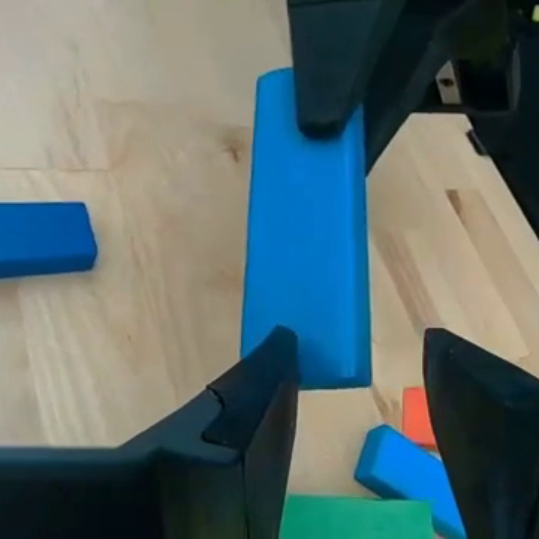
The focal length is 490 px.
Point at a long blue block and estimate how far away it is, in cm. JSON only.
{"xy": [307, 268], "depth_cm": 11.2}
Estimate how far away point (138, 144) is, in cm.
23.6
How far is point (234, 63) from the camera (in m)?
0.304
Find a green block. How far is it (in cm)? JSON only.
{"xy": [324, 517], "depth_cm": 18.3}
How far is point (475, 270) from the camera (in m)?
0.334
